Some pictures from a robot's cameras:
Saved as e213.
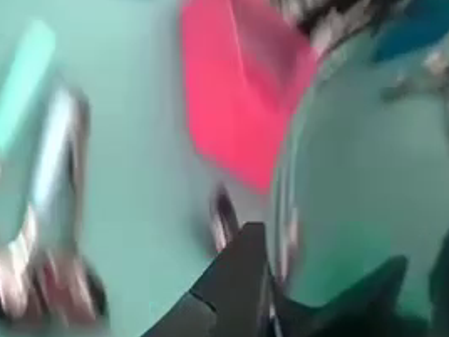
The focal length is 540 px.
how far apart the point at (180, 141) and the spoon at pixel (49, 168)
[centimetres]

14.3

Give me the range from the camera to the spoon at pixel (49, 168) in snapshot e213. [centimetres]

29.5

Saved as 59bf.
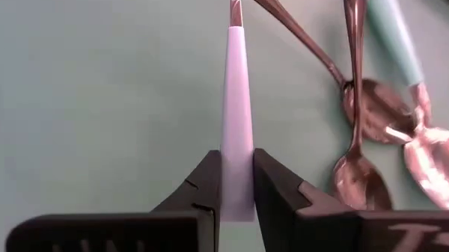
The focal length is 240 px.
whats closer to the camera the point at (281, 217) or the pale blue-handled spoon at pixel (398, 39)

point at (281, 217)

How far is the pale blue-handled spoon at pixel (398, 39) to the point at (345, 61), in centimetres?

3.6

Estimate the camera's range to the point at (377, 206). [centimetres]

14.8

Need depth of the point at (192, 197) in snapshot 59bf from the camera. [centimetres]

6.5

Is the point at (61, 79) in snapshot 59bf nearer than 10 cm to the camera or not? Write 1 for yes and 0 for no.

0

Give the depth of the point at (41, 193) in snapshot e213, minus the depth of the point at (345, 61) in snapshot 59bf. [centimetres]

10.7

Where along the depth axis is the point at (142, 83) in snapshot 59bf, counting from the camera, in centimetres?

16.0

